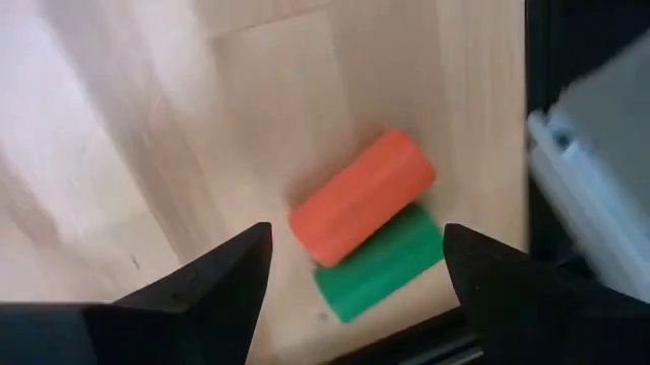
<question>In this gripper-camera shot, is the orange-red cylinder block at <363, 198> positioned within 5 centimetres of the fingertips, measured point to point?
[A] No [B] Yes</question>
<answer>[B]</answer>
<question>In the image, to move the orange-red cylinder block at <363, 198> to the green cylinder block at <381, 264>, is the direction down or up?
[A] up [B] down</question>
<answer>[B]</answer>
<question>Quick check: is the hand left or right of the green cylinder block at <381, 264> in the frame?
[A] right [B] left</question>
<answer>[B]</answer>
